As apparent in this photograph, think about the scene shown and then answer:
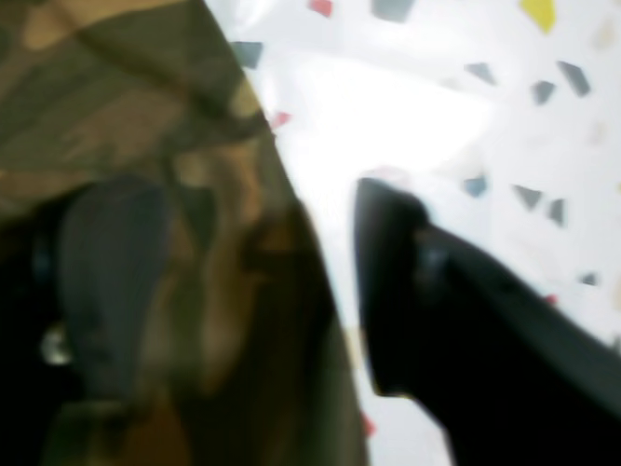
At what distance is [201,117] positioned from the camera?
116 millimetres

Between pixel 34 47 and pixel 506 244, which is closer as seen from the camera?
pixel 34 47

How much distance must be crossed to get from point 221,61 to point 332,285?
0.196 feet

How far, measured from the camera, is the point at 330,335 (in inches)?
4.96

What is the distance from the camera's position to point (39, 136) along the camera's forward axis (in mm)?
108

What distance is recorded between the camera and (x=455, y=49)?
137mm

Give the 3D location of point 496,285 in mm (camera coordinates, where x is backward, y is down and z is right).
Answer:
(-78, 8, 26)

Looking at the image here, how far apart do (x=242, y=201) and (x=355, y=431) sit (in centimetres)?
6.5

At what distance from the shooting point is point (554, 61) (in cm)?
14.9

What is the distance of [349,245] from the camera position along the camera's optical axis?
130 mm

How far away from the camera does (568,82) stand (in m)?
0.151

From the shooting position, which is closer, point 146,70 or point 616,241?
point 146,70

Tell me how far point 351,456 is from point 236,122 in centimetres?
8.8

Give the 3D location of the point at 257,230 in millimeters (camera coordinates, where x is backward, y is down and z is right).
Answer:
(-120, -1, -13)

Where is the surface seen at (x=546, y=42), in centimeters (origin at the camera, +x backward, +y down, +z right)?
(-14.7, -5.2, 6.3)

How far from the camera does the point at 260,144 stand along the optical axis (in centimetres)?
12.0

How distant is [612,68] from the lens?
0.514 ft

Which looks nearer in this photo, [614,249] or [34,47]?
[34,47]

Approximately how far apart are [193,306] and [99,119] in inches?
1.89

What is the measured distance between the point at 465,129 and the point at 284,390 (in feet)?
0.268

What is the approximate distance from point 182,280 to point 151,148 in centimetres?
3.1
